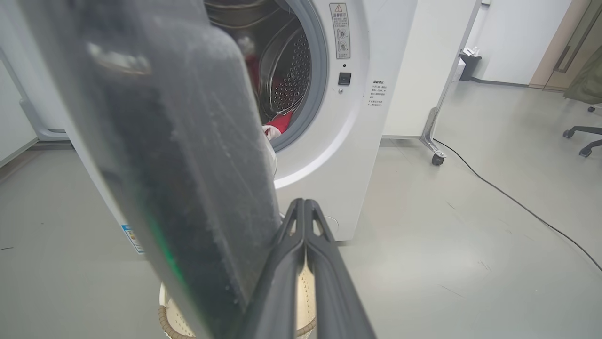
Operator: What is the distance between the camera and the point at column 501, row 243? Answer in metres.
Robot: That's 0.776 m.
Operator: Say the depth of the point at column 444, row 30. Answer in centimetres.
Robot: It's roughly 88.7 cm from the lens.
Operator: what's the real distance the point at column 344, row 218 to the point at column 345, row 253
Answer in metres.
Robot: Somewhere around 0.151 m.
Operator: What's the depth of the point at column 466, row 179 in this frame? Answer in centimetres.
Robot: Estimated at 105.9 cm.
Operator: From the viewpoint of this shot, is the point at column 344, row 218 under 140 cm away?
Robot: yes
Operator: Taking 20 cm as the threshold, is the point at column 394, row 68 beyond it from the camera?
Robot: yes
